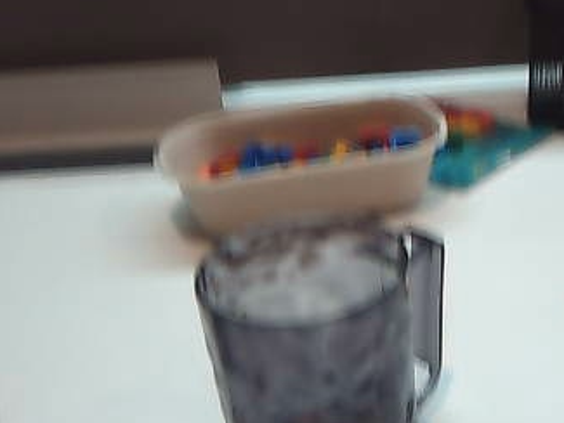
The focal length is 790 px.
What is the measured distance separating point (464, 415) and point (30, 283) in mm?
283

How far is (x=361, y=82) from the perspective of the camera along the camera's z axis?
72.3cm

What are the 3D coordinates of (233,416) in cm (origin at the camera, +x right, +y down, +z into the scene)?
(-1.7, 7.3, 28.4)

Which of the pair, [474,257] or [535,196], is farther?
[535,196]

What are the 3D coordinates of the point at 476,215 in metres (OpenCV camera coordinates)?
(0.125, 0.003, 0.497)

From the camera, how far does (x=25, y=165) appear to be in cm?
67.6

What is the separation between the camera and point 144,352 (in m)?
0.416

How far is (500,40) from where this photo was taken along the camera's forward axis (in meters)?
0.676

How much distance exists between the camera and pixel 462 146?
0.595 m

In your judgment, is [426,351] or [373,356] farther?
[426,351]

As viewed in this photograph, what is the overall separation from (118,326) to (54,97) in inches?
13.13

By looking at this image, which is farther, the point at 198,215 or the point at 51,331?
the point at 198,215

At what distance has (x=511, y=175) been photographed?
542 mm

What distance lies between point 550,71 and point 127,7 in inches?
14.32

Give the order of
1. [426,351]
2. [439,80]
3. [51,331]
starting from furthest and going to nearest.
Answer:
1. [439,80]
2. [51,331]
3. [426,351]

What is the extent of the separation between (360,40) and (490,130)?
151 mm

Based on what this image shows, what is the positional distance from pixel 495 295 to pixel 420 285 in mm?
122

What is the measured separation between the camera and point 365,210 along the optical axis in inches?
19.99

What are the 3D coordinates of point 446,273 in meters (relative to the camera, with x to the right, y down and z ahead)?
(0.094, 0.035, 0.442)

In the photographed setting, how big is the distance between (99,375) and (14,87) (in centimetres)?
38.8

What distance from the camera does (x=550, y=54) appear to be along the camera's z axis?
59.7 centimetres

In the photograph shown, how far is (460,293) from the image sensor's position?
1.378ft

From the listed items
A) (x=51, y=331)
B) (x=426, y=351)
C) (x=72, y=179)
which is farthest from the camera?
(x=72, y=179)
